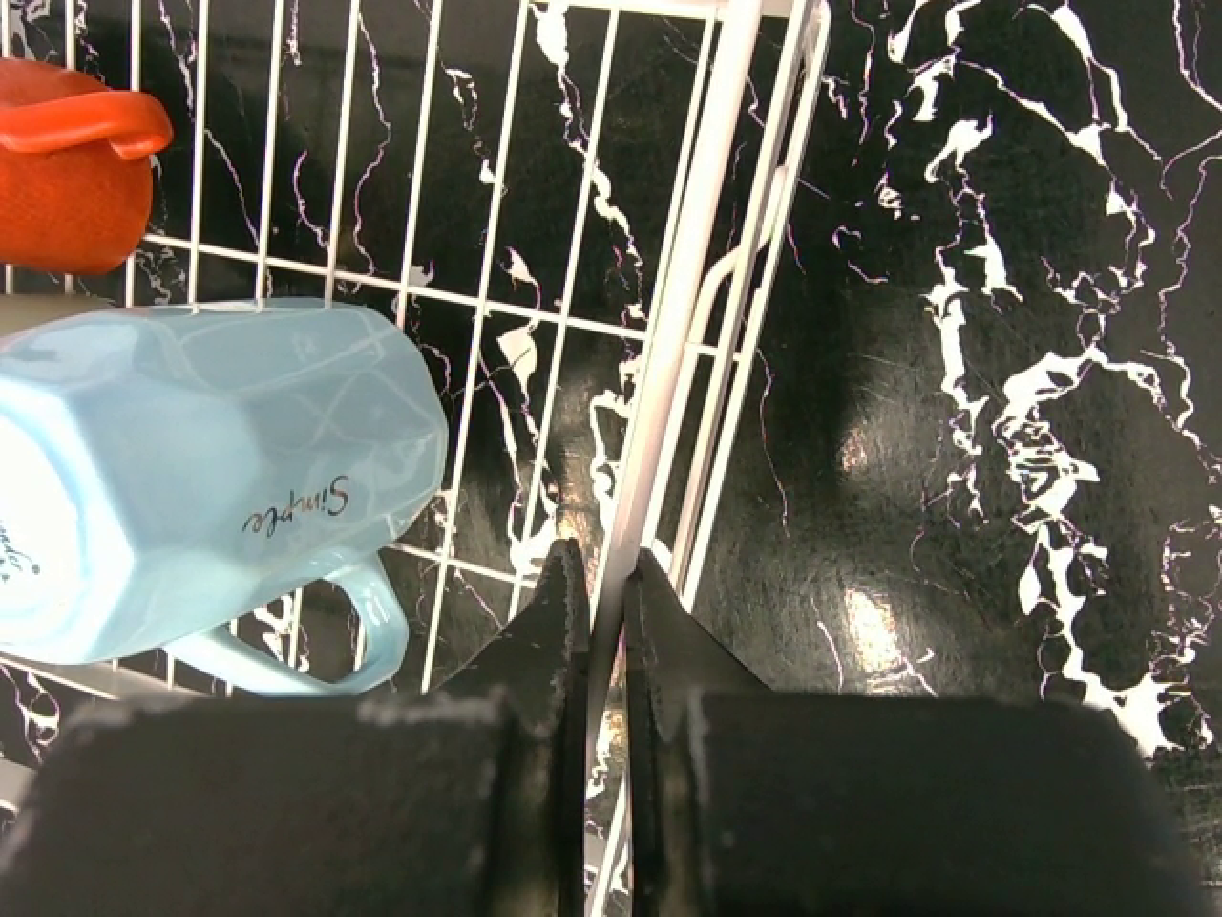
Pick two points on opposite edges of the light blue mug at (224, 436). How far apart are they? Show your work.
True span ≈ 8.9 cm
Edge pixels: (224, 304), (224, 679)
Apparent span = 679 − 304 = 375 px
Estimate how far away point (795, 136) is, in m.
0.24
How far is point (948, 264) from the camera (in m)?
0.23
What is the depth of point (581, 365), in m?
0.27
